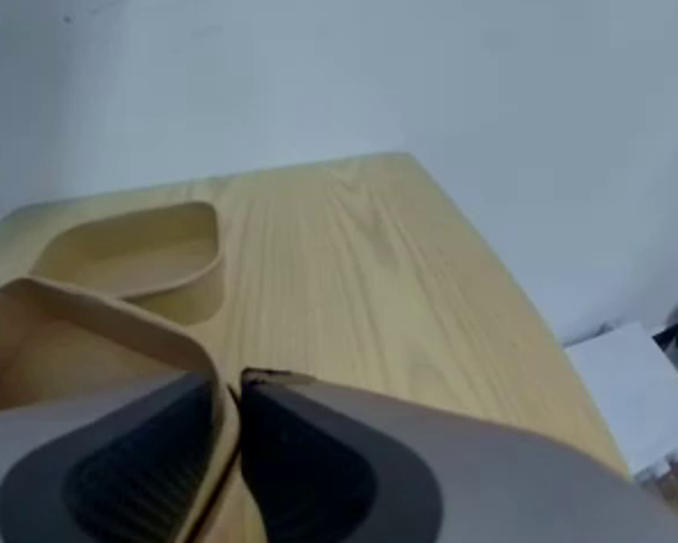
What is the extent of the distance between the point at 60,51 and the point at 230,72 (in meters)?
0.221

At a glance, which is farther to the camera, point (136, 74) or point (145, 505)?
point (136, 74)

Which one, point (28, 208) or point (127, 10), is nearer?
point (127, 10)

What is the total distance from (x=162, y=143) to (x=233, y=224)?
0.163 meters

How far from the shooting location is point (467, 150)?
1.468 feet

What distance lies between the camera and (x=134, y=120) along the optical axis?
34.3cm

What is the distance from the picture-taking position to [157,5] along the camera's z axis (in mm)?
270

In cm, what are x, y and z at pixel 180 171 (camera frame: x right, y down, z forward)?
(-19.9, -12.6, 39.7)

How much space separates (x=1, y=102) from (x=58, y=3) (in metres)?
0.169

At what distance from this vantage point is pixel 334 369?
0.212m

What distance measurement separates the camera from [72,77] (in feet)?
0.950

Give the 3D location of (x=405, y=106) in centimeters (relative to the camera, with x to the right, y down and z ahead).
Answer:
(8.8, -19.2, 39.9)

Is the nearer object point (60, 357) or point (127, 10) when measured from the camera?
point (60, 357)

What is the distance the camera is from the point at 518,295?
0.251m

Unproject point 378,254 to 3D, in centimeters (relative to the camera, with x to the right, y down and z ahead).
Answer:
(3.2, -1.4, 28.9)

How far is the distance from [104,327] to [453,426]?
14.8 cm

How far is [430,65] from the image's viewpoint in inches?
14.67

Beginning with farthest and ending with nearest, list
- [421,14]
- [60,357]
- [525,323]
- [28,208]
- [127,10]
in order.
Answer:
[28,208]
[421,14]
[127,10]
[525,323]
[60,357]

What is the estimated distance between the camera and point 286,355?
218 millimetres

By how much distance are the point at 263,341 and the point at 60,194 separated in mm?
406

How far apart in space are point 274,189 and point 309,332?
0.656 feet

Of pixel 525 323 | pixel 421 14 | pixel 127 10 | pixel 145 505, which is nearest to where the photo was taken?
pixel 145 505

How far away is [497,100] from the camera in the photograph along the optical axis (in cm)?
41.2
